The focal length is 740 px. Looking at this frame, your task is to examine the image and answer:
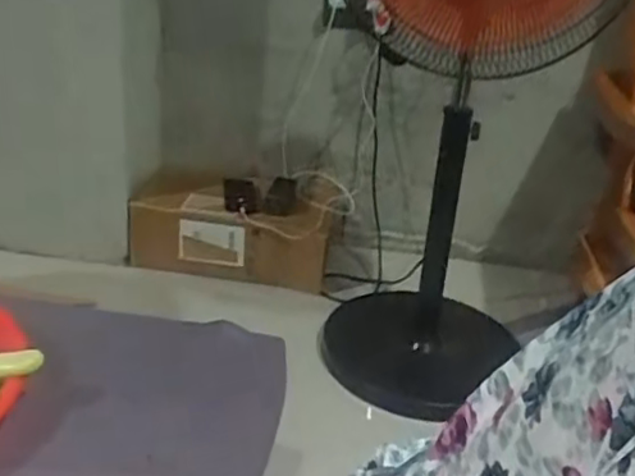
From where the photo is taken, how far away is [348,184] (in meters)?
2.231

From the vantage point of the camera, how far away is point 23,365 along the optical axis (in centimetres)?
52.3

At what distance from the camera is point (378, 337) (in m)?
1.643

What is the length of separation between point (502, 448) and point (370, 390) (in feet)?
4.179

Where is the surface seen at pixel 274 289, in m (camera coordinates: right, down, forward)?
(-0.107, 0.130, 1.852)

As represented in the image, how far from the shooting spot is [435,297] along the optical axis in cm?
170.8

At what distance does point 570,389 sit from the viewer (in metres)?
0.270

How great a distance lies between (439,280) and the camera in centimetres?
171.3

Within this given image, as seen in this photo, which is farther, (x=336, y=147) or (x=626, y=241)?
(x=336, y=147)

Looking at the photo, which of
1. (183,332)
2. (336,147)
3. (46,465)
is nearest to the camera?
(46,465)

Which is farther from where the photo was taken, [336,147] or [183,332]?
[336,147]

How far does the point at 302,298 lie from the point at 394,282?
0.987 ft

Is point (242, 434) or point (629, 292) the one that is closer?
point (629, 292)

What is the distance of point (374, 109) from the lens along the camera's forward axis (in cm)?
200.7

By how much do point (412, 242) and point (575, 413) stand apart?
196.7cm

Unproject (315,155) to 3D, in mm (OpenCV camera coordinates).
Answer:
(-6, -251, 2238)

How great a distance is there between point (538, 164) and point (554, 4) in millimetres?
917

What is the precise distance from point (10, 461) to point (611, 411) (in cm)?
38.7

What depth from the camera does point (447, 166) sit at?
1506mm

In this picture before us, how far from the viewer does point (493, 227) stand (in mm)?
2086

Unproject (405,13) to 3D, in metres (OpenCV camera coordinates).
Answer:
(0.168, -0.431, 1.412)

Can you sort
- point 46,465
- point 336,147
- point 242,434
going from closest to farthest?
point 46,465 < point 242,434 < point 336,147

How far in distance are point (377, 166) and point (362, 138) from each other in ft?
0.476
